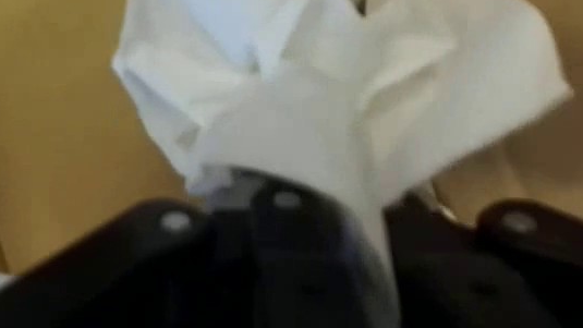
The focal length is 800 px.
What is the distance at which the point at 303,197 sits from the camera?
5.22 inches

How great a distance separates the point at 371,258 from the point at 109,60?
12.3 cm

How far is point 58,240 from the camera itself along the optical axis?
0.753 ft

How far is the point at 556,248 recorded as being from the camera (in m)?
0.12

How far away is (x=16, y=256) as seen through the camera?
23.2 cm

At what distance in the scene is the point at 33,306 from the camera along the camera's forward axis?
9.9 cm

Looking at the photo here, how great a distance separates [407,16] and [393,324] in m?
0.06

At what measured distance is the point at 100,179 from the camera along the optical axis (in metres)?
0.23

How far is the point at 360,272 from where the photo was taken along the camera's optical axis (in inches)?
4.78

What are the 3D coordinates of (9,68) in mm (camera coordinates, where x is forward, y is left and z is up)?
(222, 82, 27)

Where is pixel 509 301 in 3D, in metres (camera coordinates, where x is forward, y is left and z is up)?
(0.104, -0.025, -0.016)

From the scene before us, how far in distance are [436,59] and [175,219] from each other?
5.9 centimetres

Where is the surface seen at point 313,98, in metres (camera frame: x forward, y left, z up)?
(0.143, -0.004, 0.012)

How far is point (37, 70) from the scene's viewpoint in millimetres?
220

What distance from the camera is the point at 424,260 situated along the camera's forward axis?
0.361 feet

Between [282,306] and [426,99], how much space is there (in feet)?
0.21

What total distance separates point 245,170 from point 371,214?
0.02 metres

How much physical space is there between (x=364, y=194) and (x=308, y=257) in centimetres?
2.7
